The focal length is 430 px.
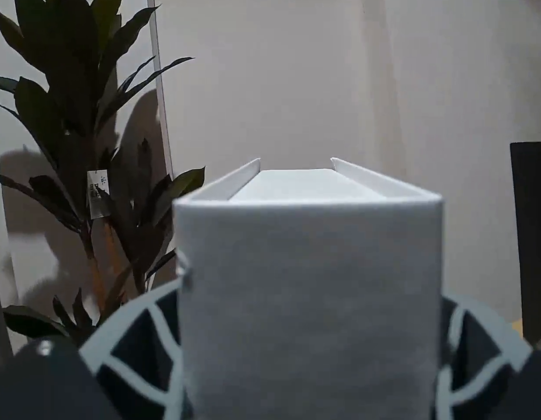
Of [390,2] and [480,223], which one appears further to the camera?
[480,223]

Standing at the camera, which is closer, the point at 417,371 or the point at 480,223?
the point at 417,371

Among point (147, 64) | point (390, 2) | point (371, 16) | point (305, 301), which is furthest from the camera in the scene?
point (371, 16)

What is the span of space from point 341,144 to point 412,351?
155.6 centimetres

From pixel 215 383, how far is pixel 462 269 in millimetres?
1611

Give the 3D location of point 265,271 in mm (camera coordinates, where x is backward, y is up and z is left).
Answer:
(-82, -12, 1)

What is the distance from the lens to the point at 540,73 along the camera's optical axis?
5.619 feet

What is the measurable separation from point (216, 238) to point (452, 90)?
62.09 inches

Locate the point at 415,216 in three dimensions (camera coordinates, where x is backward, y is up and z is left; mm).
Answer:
(-78, -2, -27)

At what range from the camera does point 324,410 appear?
0.086 metres

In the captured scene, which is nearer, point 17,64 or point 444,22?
point 17,64

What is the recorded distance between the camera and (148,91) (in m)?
1.288

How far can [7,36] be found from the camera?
0.960 meters

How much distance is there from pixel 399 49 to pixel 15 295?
61.62 inches

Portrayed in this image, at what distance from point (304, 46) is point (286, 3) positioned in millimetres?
178

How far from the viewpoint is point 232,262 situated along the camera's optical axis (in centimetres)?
8.2

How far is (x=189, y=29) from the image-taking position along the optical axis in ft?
4.830

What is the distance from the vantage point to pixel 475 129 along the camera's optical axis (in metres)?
1.473

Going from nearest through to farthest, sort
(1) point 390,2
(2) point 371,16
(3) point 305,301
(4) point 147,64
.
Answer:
(3) point 305,301, (4) point 147,64, (1) point 390,2, (2) point 371,16

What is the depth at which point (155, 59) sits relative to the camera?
1.362 meters

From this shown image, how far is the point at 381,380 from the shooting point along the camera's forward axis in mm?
84

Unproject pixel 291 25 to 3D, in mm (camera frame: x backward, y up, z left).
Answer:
(-1523, 687, -68)
